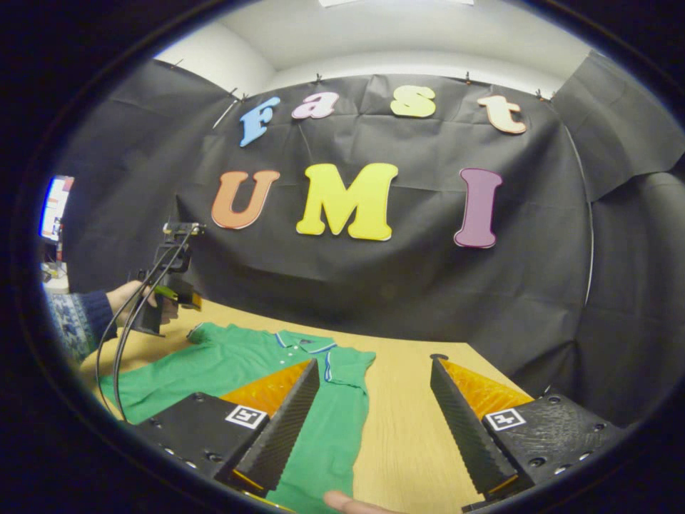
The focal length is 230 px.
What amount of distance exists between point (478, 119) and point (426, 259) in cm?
73.0

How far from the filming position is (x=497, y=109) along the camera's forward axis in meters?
0.62

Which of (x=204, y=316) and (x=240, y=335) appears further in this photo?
(x=204, y=316)

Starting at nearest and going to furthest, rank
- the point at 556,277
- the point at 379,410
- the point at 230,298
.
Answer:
1. the point at 379,410
2. the point at 556,277
3. the point at 230,298

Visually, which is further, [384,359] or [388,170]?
[388,170]

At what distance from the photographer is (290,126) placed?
91.4 centimetres

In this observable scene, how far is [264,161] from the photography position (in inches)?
36.35

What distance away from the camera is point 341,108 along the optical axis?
844 millimetres

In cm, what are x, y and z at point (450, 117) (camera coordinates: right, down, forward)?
(42.0, -67.7, 70.4)

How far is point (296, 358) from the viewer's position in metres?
0.49

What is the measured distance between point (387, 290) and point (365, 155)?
0.58 metres

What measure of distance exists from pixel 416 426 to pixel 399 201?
727 mm

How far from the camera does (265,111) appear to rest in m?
0.99

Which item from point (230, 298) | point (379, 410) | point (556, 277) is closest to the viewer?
point (379, 410)

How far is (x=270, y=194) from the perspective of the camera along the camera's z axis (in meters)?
0.88

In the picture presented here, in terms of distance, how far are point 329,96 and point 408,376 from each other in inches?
52.54

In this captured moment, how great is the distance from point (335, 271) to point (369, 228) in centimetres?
20.1

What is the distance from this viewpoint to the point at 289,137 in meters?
0.90

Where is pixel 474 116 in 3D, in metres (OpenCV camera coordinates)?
(0.522, -0.697, 0.667)

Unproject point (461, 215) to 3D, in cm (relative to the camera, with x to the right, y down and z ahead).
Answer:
(38.8, -16.2, 66.9)

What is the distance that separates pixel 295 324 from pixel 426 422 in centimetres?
59.2

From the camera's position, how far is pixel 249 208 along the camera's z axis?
890mm

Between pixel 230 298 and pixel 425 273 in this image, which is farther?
pixel 230 298
